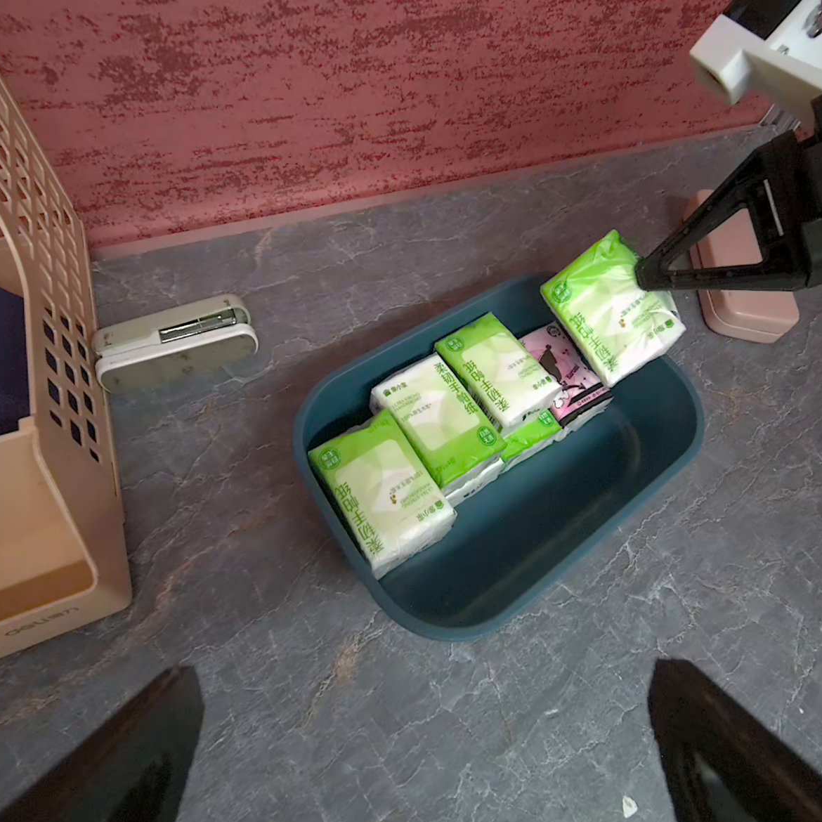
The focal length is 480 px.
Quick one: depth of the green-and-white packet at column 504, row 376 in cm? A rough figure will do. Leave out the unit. 31
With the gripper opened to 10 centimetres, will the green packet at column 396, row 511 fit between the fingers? Yes.
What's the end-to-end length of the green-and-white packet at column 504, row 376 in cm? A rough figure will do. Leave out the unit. 7
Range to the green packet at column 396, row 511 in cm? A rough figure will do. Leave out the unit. 25
